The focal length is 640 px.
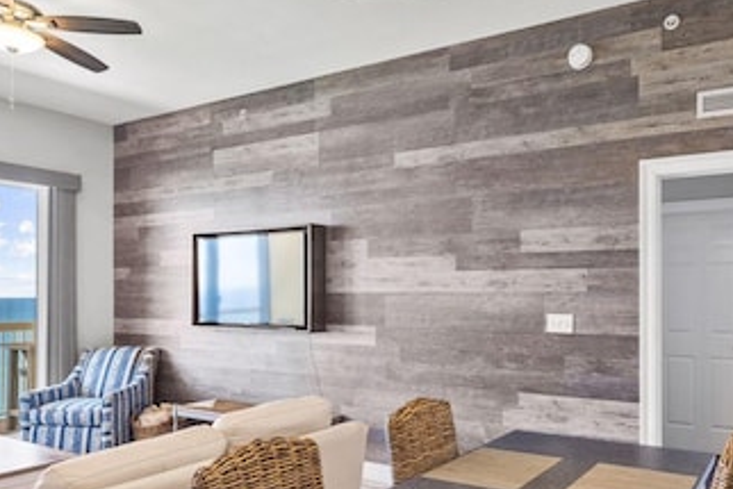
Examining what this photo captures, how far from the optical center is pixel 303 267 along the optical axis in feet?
15.2

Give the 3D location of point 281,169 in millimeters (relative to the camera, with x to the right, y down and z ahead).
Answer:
(-612, -551, 5007)

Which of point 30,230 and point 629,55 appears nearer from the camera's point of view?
point 629,55

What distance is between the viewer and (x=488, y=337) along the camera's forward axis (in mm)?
3809

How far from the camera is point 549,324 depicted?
3.57m

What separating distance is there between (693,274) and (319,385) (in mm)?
2984

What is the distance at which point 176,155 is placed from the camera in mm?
5804

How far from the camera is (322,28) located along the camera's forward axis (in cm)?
399

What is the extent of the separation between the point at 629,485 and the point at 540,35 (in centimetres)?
277

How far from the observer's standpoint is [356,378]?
14.5 ft

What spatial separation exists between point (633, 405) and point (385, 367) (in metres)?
1.64

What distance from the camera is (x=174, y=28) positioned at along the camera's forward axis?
4079 mm

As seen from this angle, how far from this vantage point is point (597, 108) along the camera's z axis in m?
3.51

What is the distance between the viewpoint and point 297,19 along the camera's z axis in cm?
387

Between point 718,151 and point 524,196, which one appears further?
point 524,196

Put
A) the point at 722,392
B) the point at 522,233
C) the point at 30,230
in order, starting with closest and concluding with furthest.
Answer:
the point at 522,233
the point at 722,392
the point at 30,230

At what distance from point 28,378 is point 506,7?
16.2 ft

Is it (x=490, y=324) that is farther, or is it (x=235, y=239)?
(x=235, y=239)

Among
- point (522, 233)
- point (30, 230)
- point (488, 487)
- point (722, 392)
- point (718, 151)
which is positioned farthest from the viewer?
point (30, 230)

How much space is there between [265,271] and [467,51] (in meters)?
2.16

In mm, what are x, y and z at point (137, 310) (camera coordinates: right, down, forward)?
(-2017, 614, 6015)

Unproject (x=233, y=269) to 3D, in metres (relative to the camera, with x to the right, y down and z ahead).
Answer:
(-1.01, 0.21, 5.16)

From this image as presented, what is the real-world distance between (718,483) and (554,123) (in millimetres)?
2628
